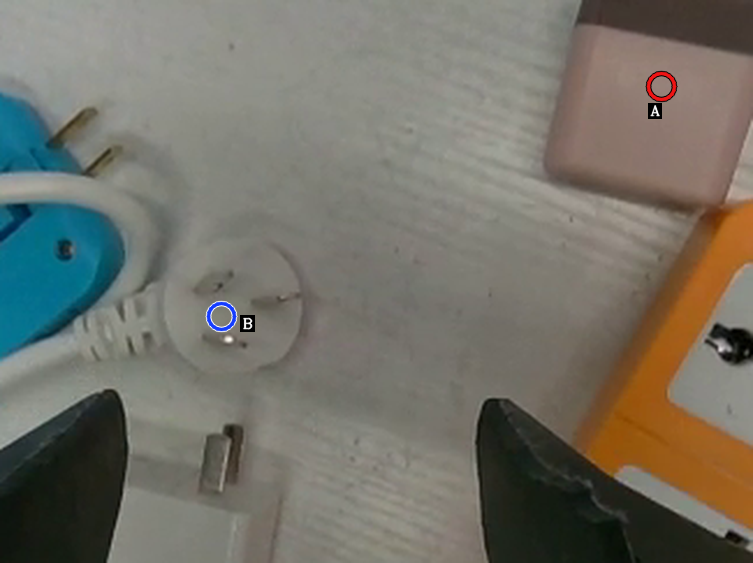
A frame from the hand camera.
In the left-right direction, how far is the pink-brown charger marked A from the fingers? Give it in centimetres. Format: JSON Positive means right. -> {"right_cm": 7}
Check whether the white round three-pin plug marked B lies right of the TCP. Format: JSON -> {"answer": false}
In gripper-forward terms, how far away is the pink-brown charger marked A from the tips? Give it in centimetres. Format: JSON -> {"answer_cm": 8}
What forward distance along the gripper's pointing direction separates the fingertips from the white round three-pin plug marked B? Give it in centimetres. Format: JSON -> {"answer_cm": 6}
